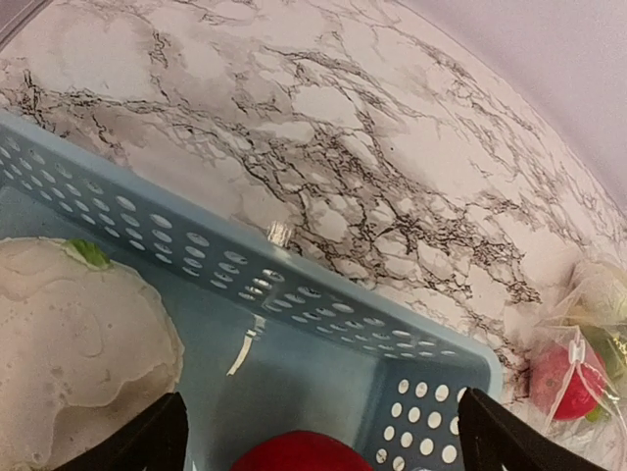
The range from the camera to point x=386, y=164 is 10 inches.
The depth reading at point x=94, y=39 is 7 inches.
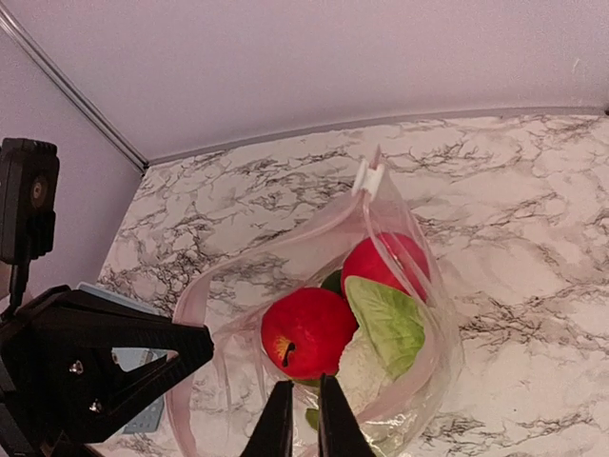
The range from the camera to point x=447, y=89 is 20 inches.
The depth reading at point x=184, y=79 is 25 inches.
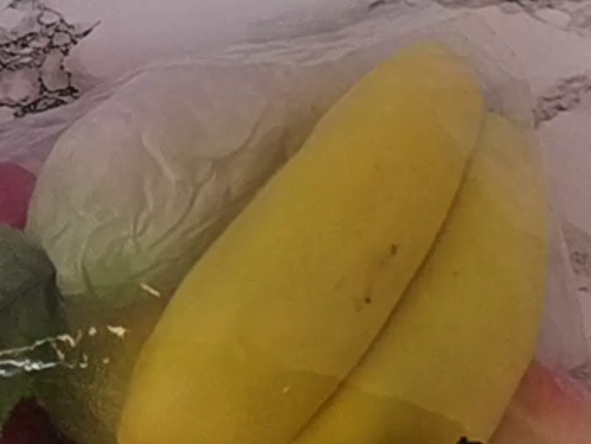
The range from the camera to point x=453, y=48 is 8 inches.
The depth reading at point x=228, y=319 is 4 inches.
